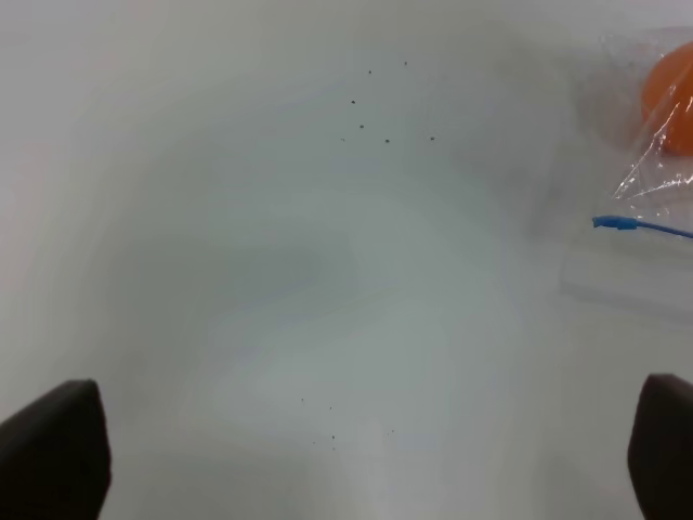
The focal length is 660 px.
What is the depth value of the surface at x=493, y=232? About 45.6 cm.
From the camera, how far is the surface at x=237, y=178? About 48.3 cm.
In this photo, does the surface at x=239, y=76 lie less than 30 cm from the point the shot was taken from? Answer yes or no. No.
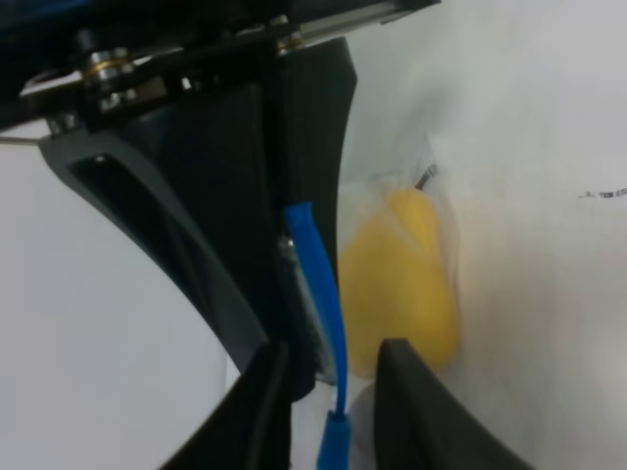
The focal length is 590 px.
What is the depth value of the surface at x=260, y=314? About 12.3 cm.
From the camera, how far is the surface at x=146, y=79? About 10.5 cm.
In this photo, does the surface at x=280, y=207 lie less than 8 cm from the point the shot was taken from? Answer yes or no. No.
